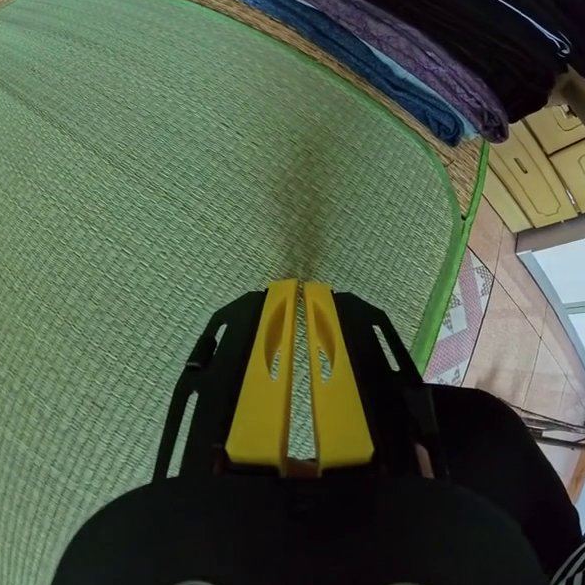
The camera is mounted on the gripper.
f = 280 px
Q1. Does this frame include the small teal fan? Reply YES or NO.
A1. NO

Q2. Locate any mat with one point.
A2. (x=68, y=226)

